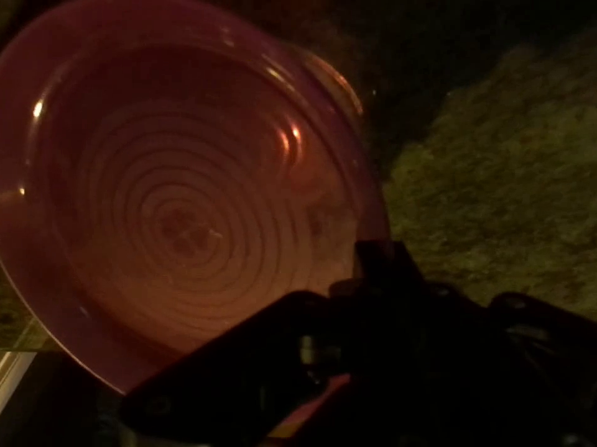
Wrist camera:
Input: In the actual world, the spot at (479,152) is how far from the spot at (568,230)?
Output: 2.5in.
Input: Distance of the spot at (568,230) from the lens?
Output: 8.7in.
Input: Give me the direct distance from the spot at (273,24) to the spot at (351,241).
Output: 3.6in.
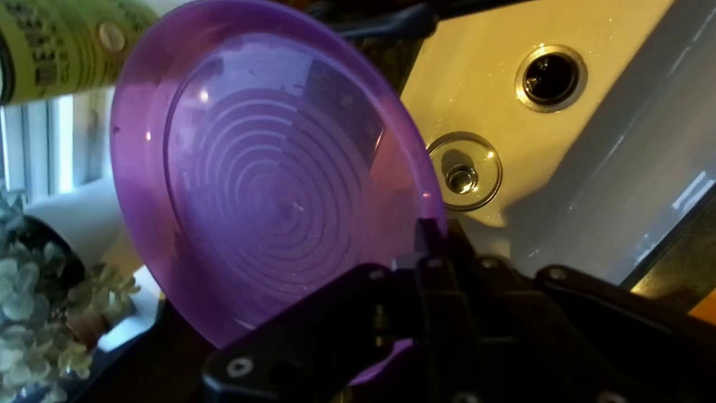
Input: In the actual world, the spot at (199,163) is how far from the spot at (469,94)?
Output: 24.0in.
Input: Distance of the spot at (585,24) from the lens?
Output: 25.9in.
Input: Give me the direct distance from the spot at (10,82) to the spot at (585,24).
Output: 28.9in.
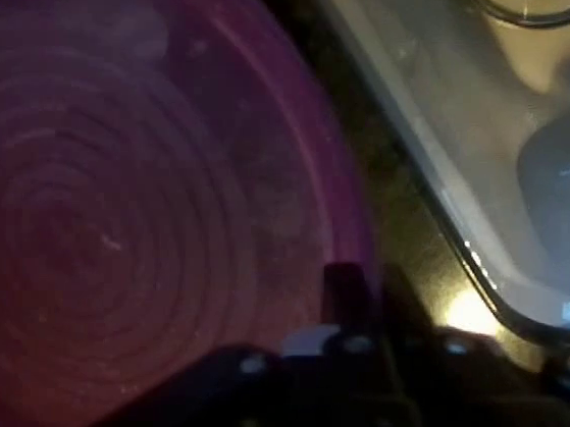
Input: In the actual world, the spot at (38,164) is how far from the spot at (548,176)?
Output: 23.2in.
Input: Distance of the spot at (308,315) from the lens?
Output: 8.3in.
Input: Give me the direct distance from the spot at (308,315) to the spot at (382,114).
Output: 14.7in.
